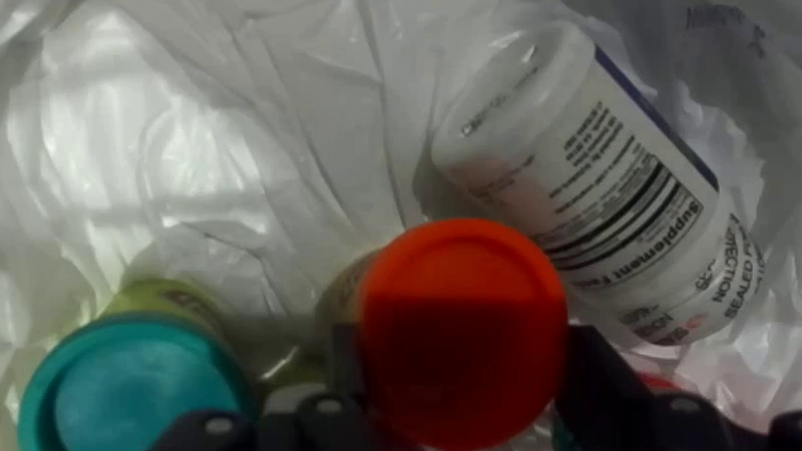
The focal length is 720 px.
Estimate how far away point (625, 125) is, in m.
0.16
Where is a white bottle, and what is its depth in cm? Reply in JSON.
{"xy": [595, 188], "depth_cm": 16.2}
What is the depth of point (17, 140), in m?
0.18
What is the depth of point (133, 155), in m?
0.19
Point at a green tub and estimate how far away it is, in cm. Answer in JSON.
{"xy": [125, 403], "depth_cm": 15.5}
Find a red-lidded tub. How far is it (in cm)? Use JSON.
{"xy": [463, 305], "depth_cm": 15.7}
